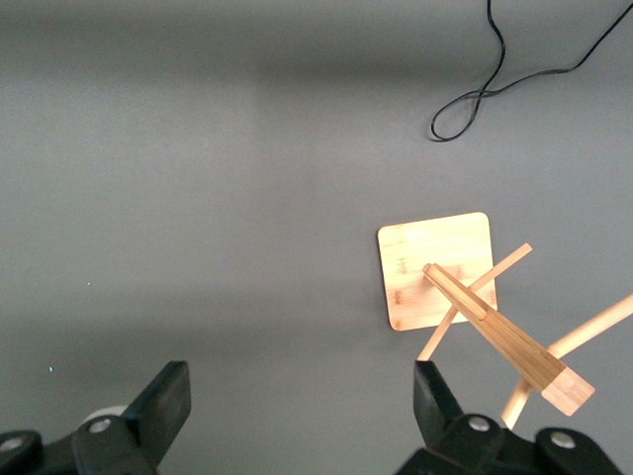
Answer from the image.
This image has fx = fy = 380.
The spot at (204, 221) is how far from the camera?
57.5 cm from the camera.
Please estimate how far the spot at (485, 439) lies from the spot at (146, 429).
About 9.8 cm apart.
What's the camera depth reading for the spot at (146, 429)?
Around 11.7 cm.
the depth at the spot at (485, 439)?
9.8 cm from the camera.
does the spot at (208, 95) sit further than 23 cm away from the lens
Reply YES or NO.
YES
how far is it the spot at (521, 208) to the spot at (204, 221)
Around 46.9 cm, point to point.
